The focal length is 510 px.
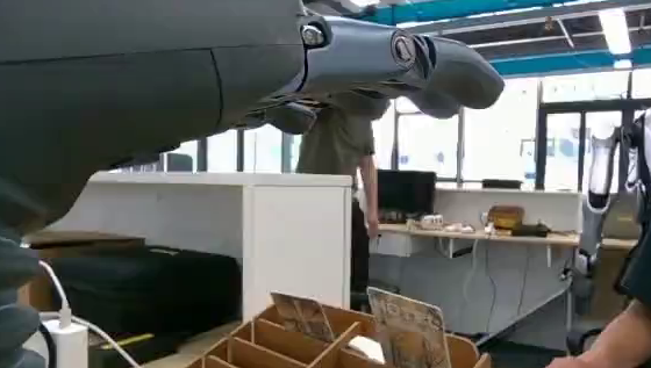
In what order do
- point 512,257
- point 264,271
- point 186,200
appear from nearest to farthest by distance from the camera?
point 264,271 → point 186,200 → point 512,257

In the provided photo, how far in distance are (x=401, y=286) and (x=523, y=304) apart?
2.164ft

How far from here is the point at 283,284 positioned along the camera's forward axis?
0.647m

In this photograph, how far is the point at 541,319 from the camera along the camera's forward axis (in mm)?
2461

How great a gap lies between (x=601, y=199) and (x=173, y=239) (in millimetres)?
1564

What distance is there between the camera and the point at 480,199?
2.738 m

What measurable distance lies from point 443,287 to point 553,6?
6.658 feet

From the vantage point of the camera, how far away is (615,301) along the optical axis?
74.22 inches

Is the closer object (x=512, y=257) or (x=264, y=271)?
(x=264, y=271)

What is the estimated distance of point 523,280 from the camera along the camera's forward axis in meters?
2.492

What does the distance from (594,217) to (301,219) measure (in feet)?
5.117

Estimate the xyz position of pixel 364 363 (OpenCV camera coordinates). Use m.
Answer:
(0.026, 0.122, 0.331)

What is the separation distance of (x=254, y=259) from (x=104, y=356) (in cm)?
22.2

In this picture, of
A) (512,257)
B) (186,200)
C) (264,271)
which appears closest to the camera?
(264,271)

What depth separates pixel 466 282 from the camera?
2.613 metres

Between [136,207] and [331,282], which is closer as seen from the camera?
[331,282]

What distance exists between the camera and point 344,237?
73.5 cm

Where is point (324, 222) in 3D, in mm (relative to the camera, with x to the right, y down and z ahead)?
(1, 54, 697)

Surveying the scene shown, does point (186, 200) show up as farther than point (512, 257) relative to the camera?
No

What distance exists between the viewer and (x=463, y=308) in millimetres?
2617

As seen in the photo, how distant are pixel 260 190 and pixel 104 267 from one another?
29.6cm

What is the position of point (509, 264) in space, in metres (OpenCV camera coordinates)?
(0.956, 0.415, 2.524)

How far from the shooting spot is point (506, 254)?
2.532 meters
